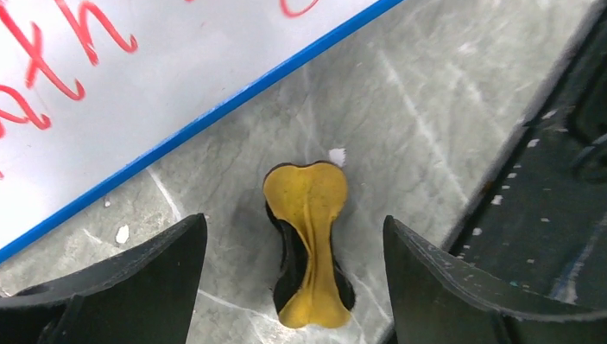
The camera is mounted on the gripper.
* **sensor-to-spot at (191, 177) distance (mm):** 174
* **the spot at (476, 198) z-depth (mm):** 198
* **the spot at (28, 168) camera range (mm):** 121
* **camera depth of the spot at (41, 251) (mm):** 164
